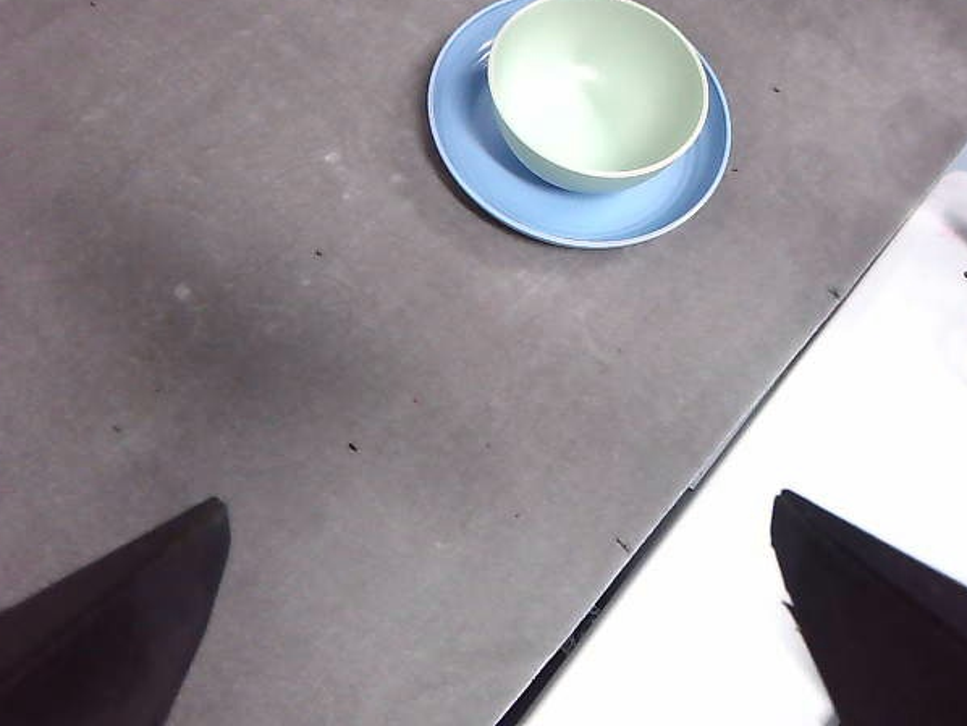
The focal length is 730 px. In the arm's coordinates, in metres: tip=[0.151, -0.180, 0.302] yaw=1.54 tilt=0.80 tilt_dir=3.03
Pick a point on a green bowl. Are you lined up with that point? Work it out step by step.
Green bowl: pixel (597, 88)
Going straight down, the gripper lands at: (462, 629)
Offset right in the image ≈ 0.084 m
Offset up in the image ≈ 0.345 m
Image right, in the arm's axes = (cos(yaw), sin(yaw)) = (cos(1.54), sin(1.54)) = (0.031, 1.000)
Image up, in the arm's axes = (-sin(yaw), cos(yaw)) = (-1.000, 0.031)
Move = offset right * image right + offset up * image up = 0.084 * (0.031, 1.000) + 0.345 * (-1.000, 0.031) = (-0.342, 0.095) m
New position = tip + move = (0.151, -0.180) + (-0.342, 0.095) = (-0.191, -0.085) m
Distance to move = sqrt((-0.342)^2 + 0.095^2) = 0.355 m
Lined up (within 0.02 m)? 0.355 >= 0.02, so no
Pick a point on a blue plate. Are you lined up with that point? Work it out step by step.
Blue plate: pixel (460, 128)
Going straight down, the gripper lands at: (462, 629)
Offset right in the image ≈ -0.008 m
Offset up in the image ≈ 0.303 m
Image right, in the arm's axes = (cos(yaw), sin(yaw)) = (cos(1.54), sin(1.54)) = (0.031, 1.000)
Image up, in the arm's axes = (-sin(yaw), cos(yaw)) = (-1.000, 0.031)
Move = offset right * image right + offset up * image up = -0.008 * (0.031, 1.000) + 0.303 * (-1.000, 0.031) = (-0.303, 0.001) m
New position = tip + move = (0.151, -0.180) + (-0.303, 0.001) = (-0.152, -0.179) m
Distance to move = sqrt((-0.303)^2 + 0.001^2) = 0.303 m
Lined up (within 0.02 m)? 0.303 >= 0.02, so no
